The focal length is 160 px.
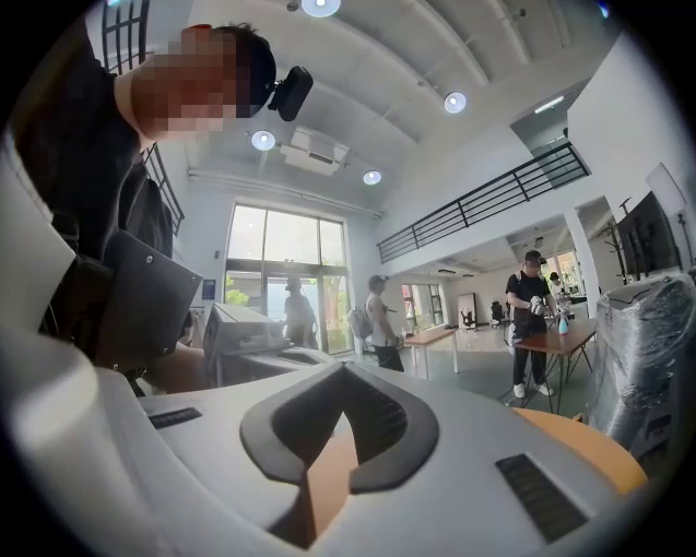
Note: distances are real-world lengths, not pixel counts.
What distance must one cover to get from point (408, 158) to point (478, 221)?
360.9 centimetres

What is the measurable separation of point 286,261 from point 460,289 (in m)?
8.186

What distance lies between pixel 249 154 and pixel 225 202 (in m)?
1.709

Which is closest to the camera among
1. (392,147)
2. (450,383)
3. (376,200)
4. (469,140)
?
(450,383)

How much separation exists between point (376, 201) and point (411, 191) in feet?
5.790

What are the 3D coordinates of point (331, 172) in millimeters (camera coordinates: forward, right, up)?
(4718, -528, 3422)

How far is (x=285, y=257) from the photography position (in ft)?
16.122

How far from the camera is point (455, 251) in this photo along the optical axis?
13.407 ft

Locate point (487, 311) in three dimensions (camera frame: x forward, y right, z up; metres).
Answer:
(6.341, 6.572, -1.613)

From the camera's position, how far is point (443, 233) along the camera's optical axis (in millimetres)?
4434

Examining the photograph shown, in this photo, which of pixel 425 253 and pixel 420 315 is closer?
pixel 425 253

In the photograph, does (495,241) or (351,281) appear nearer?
(495,241)

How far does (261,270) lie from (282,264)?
64.1cm

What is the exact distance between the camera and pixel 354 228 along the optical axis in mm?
6237

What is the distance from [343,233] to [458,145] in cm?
495.0

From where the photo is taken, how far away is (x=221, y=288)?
11.599 feet

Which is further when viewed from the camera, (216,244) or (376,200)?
(376,200)

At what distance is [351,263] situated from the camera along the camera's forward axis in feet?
19.127

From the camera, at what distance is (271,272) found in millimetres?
4592

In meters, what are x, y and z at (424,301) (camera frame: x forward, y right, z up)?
(7.970, 3.910, -1.218)

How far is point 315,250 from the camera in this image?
5.531m

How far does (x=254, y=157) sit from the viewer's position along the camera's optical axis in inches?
159.89

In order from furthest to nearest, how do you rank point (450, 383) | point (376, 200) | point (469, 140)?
point (376, 200)
point (469, 140)
point (450, 383)
